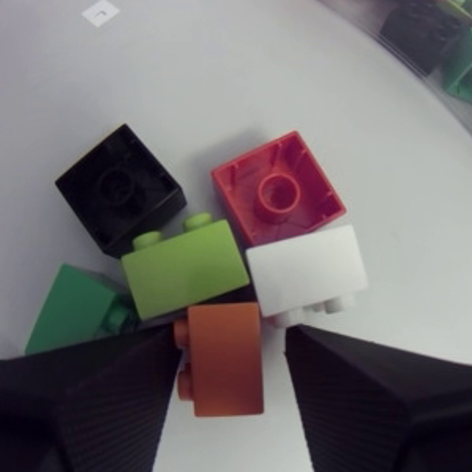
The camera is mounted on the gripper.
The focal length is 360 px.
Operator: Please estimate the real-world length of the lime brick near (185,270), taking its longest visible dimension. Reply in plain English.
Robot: The longest side of the lime brick near (185,270) is approximately 3.1 centimetres.
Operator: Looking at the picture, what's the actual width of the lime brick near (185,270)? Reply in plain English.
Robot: For the lime brick near (185,270), the width is 2.0 centimetres.
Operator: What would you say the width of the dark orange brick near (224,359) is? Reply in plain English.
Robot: Side to side, the width of the dark orange brick near (224,359) is about 2.5 centimetres.
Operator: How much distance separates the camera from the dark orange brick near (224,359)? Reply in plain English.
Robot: Measured from the camera, the dark orange brick near (224,359) is 11.7 centimetres away.
